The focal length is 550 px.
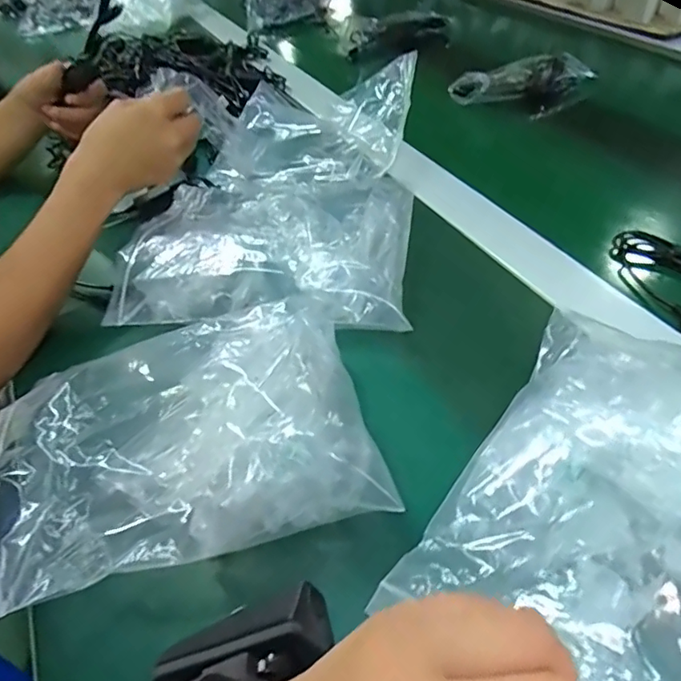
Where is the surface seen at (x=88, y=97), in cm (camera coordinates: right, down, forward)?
(-25.9, -25.0, 56.3)

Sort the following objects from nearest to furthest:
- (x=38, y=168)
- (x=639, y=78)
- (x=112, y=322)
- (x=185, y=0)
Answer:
(x=112, y=322)
(x=38, y=168)
(x=639, y=78)
(x=185, y=0)

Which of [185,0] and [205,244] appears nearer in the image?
[205,244]

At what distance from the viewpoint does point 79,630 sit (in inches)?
11.68

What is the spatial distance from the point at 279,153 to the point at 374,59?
0.379 metres

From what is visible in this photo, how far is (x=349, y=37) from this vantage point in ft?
2.866

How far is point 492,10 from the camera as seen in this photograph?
1050 mm

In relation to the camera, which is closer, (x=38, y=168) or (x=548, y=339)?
(x=548, y=339)

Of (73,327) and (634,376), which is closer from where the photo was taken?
(634,376)

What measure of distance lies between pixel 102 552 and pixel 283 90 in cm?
66.0

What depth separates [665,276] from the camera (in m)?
0.450

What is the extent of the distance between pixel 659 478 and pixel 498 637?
0.604 ft

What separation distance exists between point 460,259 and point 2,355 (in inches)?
18.64

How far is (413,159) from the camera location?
0.587m

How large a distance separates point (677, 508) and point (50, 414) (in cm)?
35.3

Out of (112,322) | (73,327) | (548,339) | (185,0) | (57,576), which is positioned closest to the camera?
(57,576)

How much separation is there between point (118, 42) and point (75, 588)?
0.887 metres

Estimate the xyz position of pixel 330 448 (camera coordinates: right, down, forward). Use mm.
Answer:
(-5, 59, 298)

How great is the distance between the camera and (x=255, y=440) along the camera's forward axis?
0.998ft

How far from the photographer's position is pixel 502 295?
67.7cm

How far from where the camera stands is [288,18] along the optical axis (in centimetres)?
101.7

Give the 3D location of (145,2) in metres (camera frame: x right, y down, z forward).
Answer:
(-0.376, -0.653, 1.058)

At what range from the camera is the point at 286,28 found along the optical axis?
103.0 cm
